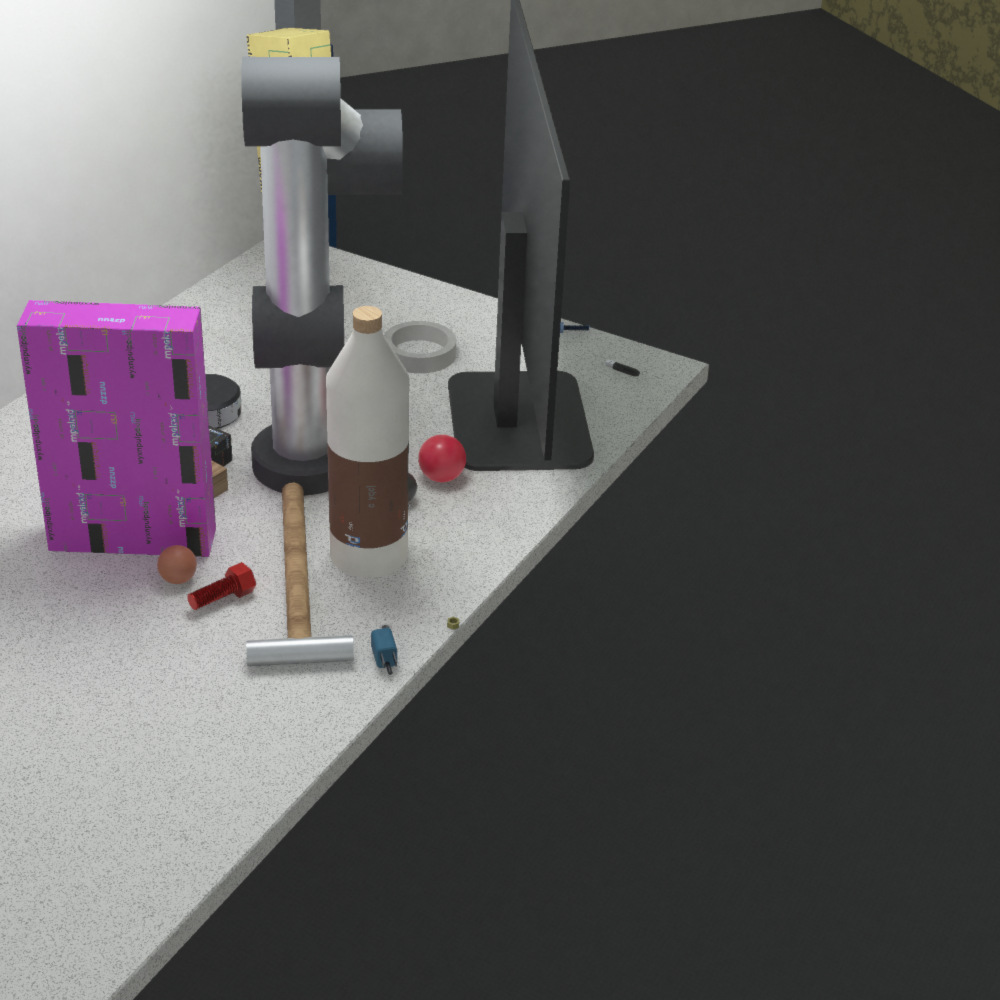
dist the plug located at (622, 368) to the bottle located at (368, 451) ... 2 feet
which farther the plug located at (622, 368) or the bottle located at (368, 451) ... the plug
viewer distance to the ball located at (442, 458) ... 7 feet
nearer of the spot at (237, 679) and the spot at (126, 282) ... the spot at (237, 679)
